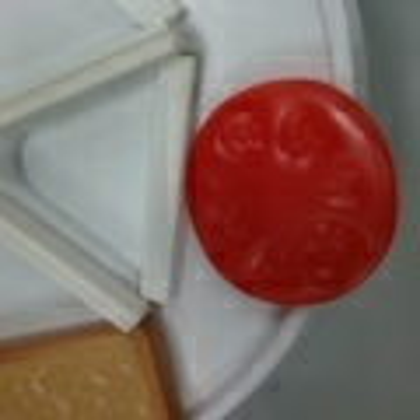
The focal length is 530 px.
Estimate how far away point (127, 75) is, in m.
0.150
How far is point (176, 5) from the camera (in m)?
0.149
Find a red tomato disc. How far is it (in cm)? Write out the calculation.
Pixel: (292, 187)
Edges: (292, 82), (292, 306)
Apparent size = 306 - 82 = 224 px
Real size ≈ 6.7 cm
Depth = focal length · real size / apparent size = 530 · 6.7 / 224 = 15.9 cm
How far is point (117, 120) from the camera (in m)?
0.170
